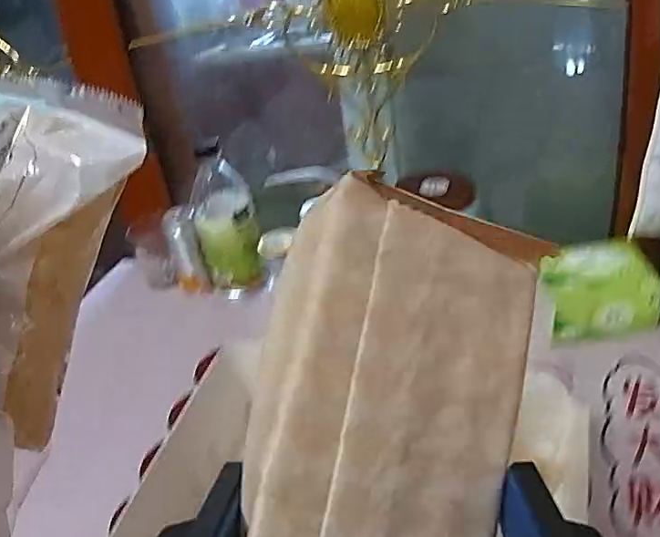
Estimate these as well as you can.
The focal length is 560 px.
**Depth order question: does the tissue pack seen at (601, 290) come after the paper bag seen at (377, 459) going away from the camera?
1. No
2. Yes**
2

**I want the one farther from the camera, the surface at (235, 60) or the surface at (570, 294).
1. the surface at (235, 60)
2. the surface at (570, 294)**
1

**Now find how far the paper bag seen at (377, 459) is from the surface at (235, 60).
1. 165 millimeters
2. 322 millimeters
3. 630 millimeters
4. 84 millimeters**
3

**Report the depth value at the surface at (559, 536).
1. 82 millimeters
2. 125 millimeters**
1

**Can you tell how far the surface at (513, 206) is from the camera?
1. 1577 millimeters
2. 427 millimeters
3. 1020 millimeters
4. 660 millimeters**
4

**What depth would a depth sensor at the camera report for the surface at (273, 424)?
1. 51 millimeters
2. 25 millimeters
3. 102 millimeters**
3

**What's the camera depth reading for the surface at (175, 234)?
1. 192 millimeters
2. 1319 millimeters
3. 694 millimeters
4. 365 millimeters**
3

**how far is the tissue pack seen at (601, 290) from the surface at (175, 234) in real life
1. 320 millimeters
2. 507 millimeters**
2

